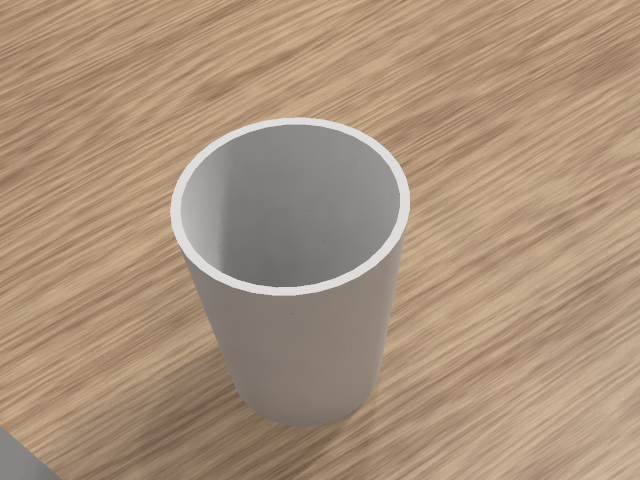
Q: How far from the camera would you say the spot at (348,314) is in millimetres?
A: 462
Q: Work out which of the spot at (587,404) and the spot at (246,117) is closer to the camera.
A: spot at (587,404)
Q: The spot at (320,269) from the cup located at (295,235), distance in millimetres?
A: 17
